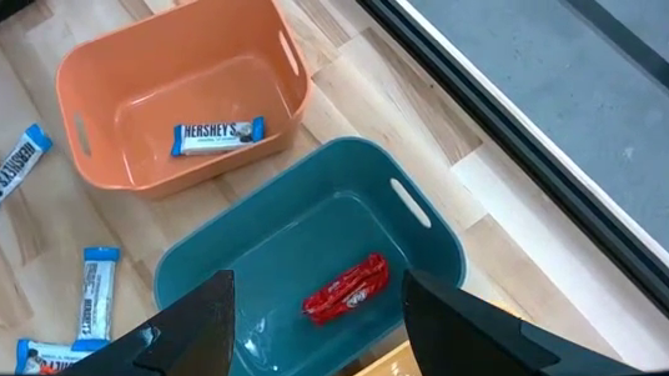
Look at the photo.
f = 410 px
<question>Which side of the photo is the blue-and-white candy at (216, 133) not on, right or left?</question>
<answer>Right.</answer>
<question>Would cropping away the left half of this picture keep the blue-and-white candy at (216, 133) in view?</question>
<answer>No.</answer>
